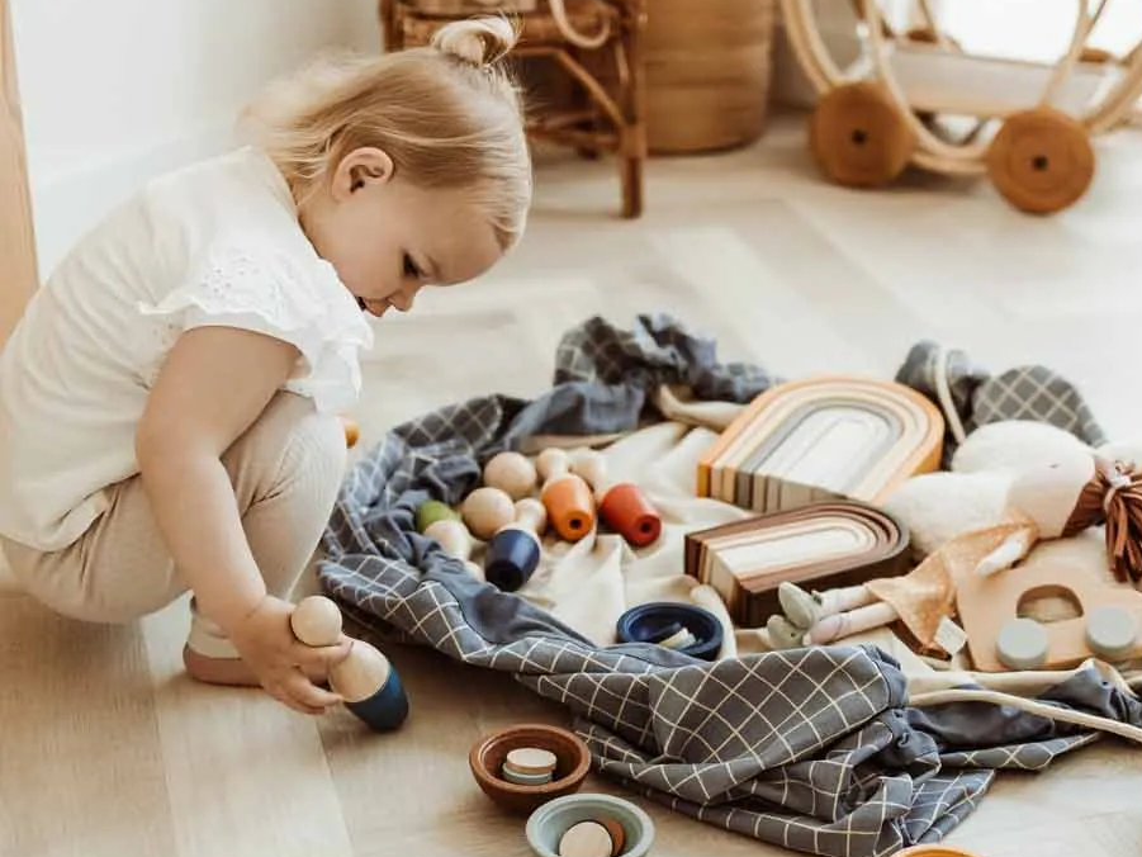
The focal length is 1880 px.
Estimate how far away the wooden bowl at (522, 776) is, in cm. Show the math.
Edge pixels: (469, 765), (591, 765)
Real size ≈ 10.3 cm
Size in pixels = 591 - 469 = 122 px
Depth = focal length × real size / size in pixels = 1880 × 10.3 / 122 = 158.7 cm
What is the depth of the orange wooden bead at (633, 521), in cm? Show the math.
Edge pixels: (603, 493), (651, 547)
Real size ≈ 7.7 cm
Size in pixels = √((651 - 603)² + (547 - 493)²) = 72 px
Depth = focal length × real size / size in pixels = 1880 × 7.7 / 72 = 201.1 cm
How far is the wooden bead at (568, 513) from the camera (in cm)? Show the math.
Edge pixels: (559, 476), (580, 541)
Real size ≈ 7.2 cm
Size in pixels = √((580 - 559)² + (541 - 476)²) = 68 px
Depth = focal length × real size / size in pixels = 1880 × 7.2 / 68 = 199.1 cm
